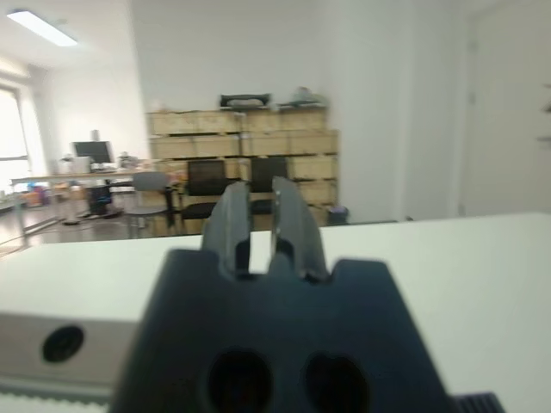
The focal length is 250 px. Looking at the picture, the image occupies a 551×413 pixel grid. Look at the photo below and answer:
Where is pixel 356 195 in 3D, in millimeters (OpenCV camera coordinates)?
(1034, -130, 2725)

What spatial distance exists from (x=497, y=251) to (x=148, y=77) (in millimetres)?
3280

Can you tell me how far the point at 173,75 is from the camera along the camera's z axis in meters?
2.814

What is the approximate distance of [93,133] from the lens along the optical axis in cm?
349.2

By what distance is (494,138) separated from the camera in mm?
2214

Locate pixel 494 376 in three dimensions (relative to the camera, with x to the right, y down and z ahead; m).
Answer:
(0.218, 0.158, 0.227)

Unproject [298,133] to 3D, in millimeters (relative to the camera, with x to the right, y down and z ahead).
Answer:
(393, -770, 2636)

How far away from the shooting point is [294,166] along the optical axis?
265.3cm

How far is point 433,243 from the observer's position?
1.757 ft

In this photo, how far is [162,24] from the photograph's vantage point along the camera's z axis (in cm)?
272.4

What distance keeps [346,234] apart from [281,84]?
2.637 meters

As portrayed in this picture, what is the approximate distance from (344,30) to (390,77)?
0.656 meters

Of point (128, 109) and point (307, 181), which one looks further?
point (128, 109)

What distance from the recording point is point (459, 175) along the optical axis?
261.2 cm

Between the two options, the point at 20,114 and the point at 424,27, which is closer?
the point at 424,27

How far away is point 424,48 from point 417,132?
80.5cm

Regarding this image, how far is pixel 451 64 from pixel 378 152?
108.1 cm

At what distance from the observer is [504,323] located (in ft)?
0.979

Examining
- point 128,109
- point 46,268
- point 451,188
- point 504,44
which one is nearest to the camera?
point 46,268

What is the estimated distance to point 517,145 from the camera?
201.5 cm

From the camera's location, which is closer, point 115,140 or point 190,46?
point 190,46

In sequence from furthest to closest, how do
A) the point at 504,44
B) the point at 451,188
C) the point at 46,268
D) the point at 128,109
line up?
the point at 128,109 > the point at 451,188 > the point at 504,44 > the point at 46,268

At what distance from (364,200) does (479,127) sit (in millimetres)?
1221
